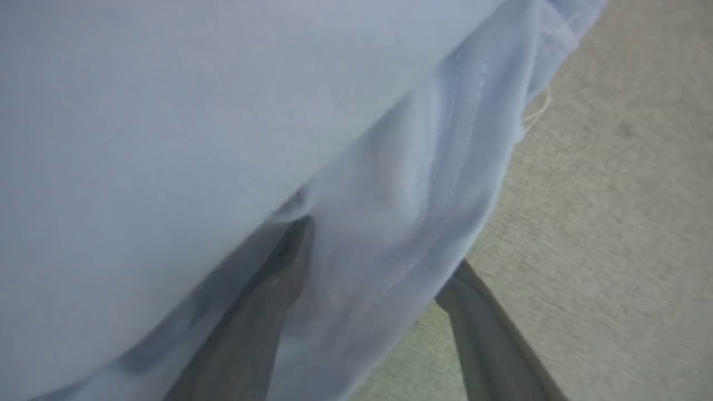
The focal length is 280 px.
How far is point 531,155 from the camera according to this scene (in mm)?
101

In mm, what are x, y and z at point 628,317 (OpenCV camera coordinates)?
(116, 50, 113)

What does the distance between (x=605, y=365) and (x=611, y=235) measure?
5.8cm

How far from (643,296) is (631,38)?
10.8 cm

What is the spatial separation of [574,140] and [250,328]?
0.411ft

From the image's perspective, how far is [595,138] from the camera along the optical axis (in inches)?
4.06

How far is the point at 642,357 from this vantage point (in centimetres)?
11.6

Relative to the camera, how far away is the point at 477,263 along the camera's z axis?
0.100m

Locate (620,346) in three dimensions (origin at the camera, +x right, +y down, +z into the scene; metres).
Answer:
(0.114, 0.063, 0.114)

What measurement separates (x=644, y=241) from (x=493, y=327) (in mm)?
100

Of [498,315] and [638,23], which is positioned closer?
[498,315]

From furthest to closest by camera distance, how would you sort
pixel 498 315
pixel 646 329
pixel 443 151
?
pixel 646 329 → pixel 443 151 → pixel 498 315

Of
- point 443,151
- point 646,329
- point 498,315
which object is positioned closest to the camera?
point 498,315

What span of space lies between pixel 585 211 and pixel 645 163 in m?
0.035

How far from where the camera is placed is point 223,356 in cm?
5.6

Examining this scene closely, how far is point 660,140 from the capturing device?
108 mm

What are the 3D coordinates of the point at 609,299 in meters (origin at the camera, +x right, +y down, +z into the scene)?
(0.104, 0.041, 0.110)

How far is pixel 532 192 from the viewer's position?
0.101m

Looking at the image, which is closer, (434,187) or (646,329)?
(434,187)

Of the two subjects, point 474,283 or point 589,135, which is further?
point 589,135

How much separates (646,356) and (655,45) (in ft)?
0.443

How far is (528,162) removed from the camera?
10.1 centimetres

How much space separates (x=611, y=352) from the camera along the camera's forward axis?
0.113 meters
